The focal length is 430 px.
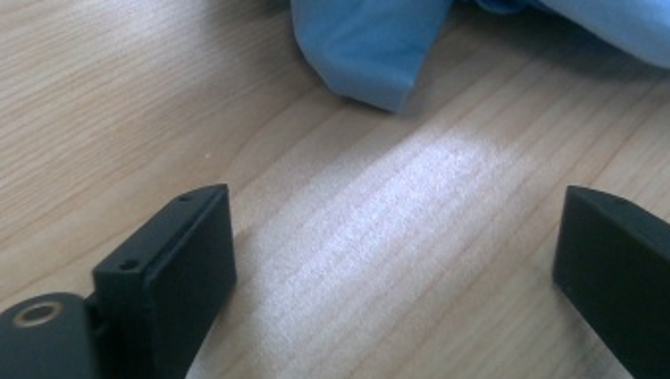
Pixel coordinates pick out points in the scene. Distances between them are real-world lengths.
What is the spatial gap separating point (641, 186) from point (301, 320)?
0.318 feet

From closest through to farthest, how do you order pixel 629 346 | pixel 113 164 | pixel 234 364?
pixel 629 346, pixel 234 364, pixel 113 164

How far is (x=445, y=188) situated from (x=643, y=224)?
1.96 inches

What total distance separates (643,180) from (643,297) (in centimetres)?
6.2

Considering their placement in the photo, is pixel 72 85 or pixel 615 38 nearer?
pixel 615 38

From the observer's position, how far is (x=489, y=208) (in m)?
0.111

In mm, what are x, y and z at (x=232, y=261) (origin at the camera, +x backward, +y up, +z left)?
(-102, -17, 24)

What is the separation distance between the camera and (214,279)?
0.082 metres

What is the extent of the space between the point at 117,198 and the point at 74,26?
7.0cm

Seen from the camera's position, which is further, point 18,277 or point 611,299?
point 18,277

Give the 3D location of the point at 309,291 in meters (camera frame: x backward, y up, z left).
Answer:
(-0.102, -0.024, 0.006)

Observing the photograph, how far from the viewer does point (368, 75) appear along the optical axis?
11.6 centimetres

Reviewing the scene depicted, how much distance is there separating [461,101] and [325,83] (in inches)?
1.63

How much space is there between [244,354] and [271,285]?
0.054 feet

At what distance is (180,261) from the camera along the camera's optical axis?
70mm

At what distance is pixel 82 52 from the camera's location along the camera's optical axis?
0.140 meters

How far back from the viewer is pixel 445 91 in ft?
0.421

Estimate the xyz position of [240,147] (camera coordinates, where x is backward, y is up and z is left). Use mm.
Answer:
(-121, 12, 26)

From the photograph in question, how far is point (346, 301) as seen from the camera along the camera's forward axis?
101 mm

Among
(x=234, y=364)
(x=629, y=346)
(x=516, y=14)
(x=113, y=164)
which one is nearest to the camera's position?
(x=629, y=346)

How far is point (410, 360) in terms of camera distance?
0.095 metres

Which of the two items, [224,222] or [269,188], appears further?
[269,188]

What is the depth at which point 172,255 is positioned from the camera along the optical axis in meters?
0.068
